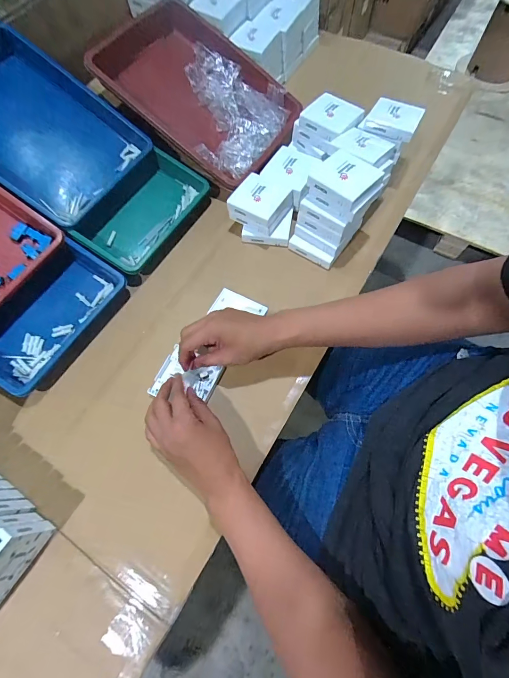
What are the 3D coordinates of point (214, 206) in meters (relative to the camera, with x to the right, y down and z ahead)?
(-0.076, -0.255, 0.631)

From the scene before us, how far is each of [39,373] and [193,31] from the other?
0.703 metres

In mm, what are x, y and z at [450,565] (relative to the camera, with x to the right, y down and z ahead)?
(145, 167, 247)

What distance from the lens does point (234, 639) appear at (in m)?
1.032

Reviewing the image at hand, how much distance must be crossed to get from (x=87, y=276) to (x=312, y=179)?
0.411 m

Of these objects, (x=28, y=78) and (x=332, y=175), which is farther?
(x=28, y=78)

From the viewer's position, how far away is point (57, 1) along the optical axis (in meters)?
0.575

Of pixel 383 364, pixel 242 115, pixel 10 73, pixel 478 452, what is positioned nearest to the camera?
pixel 478 452

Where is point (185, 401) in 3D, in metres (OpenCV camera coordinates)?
(-0.089, 0.081, 0.432)

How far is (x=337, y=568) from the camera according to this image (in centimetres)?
36.6

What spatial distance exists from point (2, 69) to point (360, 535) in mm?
851

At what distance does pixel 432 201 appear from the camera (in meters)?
1.423

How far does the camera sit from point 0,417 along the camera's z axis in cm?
50.7

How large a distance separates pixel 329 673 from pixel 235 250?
1.866ft

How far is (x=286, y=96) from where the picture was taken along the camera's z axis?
656 millimetres

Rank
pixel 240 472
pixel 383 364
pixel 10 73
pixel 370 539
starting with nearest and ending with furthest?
pixel 370 539 → pixel 240 472 → pixel 383 364 → pixel 10 73

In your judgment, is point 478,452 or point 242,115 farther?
point 242,115

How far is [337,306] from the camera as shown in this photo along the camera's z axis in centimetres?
43.4

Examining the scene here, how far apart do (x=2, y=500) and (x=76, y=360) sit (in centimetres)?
21.9

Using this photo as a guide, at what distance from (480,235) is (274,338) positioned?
4.565 feet

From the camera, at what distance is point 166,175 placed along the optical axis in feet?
2.090

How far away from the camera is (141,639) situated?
1.321ft

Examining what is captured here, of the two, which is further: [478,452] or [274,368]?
[274,368]
